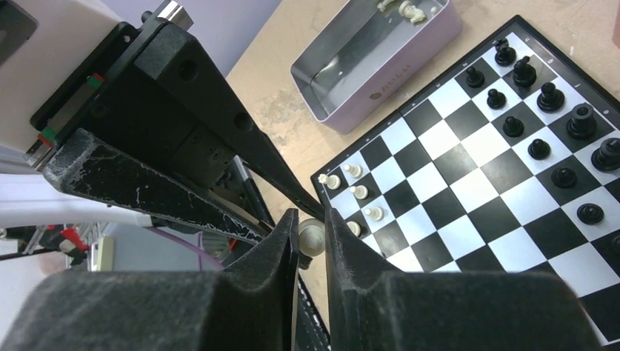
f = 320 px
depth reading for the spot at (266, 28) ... 579 mm
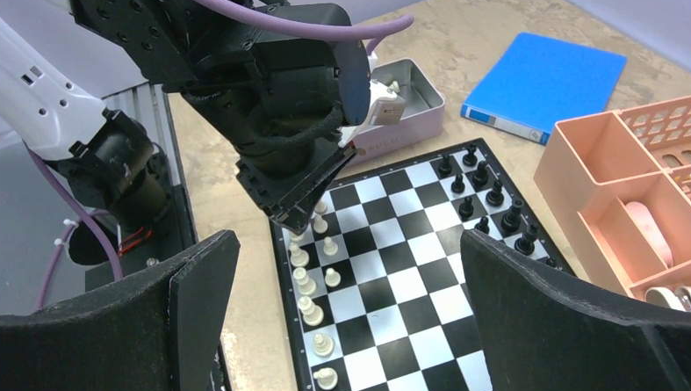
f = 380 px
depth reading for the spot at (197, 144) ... 568 mm
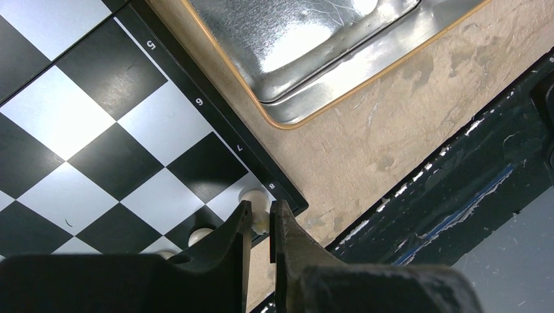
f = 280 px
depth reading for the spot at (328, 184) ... 195 mm
